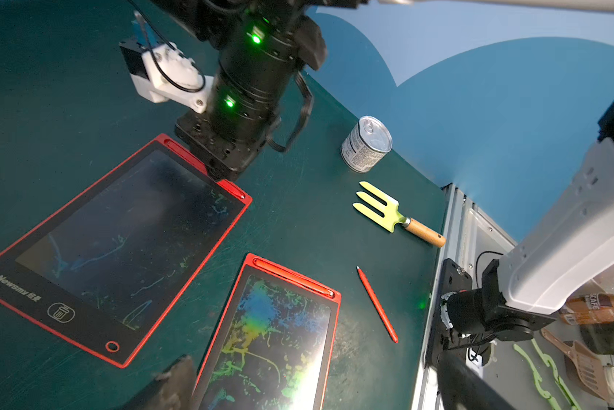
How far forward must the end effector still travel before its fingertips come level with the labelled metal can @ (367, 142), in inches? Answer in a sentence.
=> The remaining forward travel before the fingers are even with the labelled metal can @ (367, 142) is 14.0 in.
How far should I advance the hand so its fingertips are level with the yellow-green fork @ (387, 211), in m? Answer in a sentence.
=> Along the tool axis, the yellow-green fork @ (387, 211) sits beyond the tool tip by 0.339 m.
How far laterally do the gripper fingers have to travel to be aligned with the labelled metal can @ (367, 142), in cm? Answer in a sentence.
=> The off-center distance of the labelled metal can @ (367, 142) from the gripper centerline is 8.5 cm right.
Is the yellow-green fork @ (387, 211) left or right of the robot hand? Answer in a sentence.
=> Relative to my fingers, the yellow-green fork @ (387, 211) is on my right.
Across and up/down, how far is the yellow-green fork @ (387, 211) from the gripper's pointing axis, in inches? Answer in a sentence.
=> To line the gripper up with the yellow-green fork @ (387, 211) in its own frame, it should move 5.1 in right and 4.2 in down.
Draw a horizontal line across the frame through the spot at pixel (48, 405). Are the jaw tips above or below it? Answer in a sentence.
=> The jaw tips appear above the spot at pixel (48, 405) in the frame.
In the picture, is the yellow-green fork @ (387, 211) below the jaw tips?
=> No.
